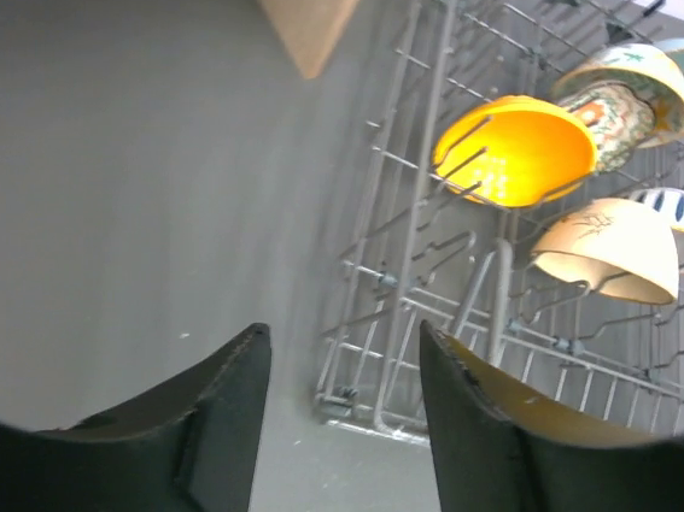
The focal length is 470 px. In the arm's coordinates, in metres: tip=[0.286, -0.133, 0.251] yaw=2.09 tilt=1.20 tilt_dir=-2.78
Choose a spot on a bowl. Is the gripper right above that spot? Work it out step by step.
Bowl: pixel (614, 243)
Spot straight below the gripper: (231, 380)
Offset right in the image ≈ 0.254 m
Offset up in the image ≈ 0.097 m
Image right, in the arm's axes = (cos(yaw), sin(yaw)) = (cos(2.09), sin(2.09)) = (-0.496, 0.868)
Image up, in the arm's axes = (-sin(yaw), cos(yaw)) = (-0.868, -0.496)
Move = offset right × image right + offset up × image up = 0.254 × (-0.496, 0.868) + 0.097 × (-0.868, -0.496) = (-0.210, 0.172) m
New position = tip + move = (0.286, -0.133) + (-0.210, 0.172) = (0.076, 0.039) m
Distance to move = √((-0.210)² + 0.172²) = 0.271 m
Lined up (within 0.02 m)? 0.271 ≥ 0.02, so no
